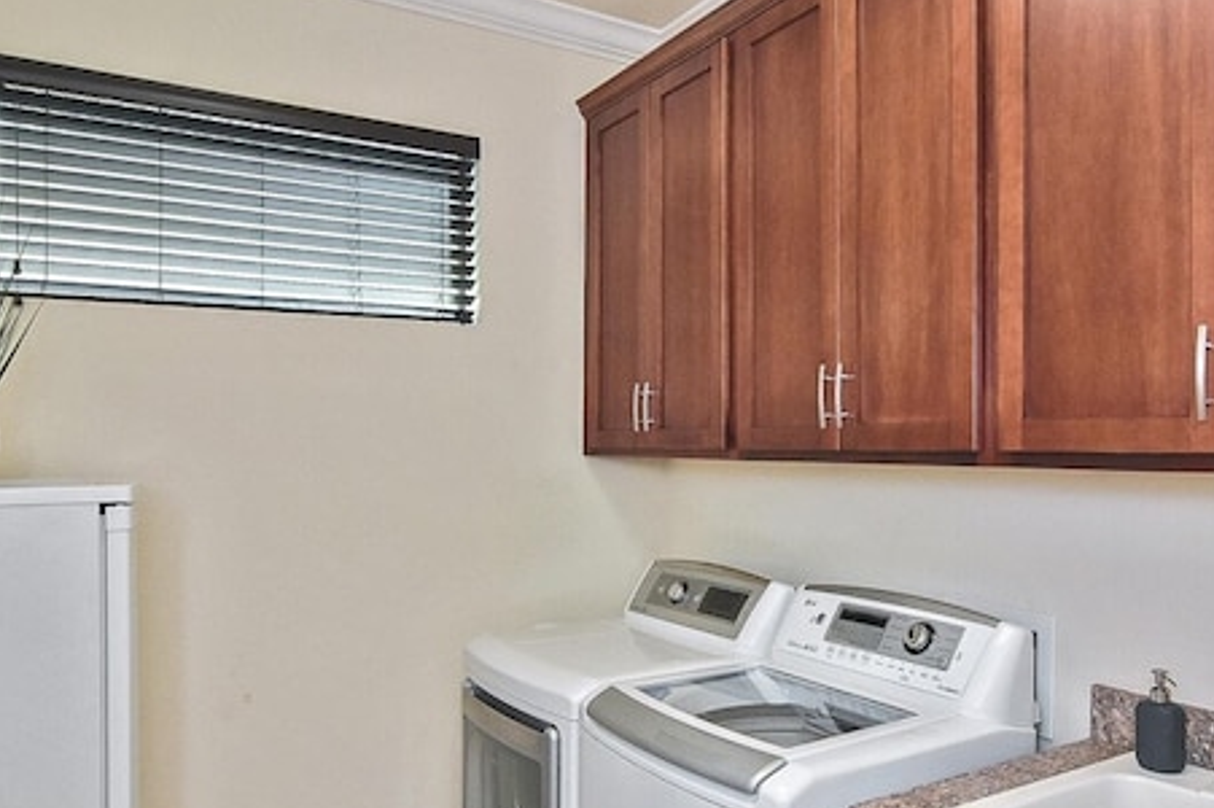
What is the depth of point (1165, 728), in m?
1.58
